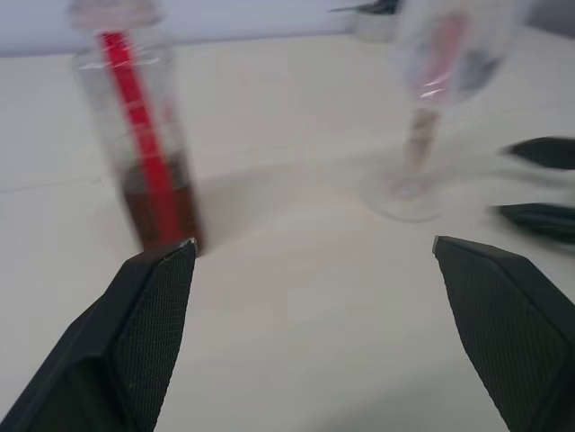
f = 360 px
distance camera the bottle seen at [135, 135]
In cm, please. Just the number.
16.7

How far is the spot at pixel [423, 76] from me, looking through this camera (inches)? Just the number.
8.6

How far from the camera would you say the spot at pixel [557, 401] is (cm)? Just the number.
5.9

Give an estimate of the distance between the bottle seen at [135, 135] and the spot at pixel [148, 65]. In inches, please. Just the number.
1.3

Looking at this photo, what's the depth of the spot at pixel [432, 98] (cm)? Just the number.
22.6

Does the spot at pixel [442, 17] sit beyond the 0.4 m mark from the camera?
no

